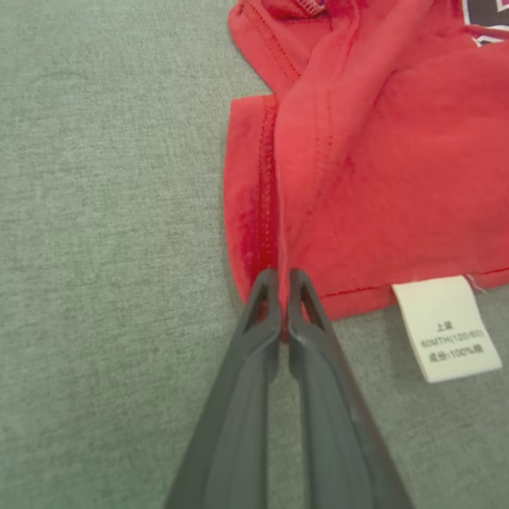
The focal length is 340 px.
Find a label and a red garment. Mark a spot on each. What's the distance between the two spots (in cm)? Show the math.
Label: pixel (453, 345), depth: about 10.4 cm
Red garment: pixel (459, 147), depth: about 14.4 cm
Offset across the image: about 8.0 cm
Depth offset = 14.4 - 10.4 = 4.0 cm
Distance = sqrt(offset across the image^2 + depth offset^2) = sqrt(8.0^2 + 4.0^2) = 8.9 cm
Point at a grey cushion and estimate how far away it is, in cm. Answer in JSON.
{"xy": [25, 302], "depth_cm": 9.9}
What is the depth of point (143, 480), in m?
0.089
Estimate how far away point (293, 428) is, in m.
0.100
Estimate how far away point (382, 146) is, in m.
0.141
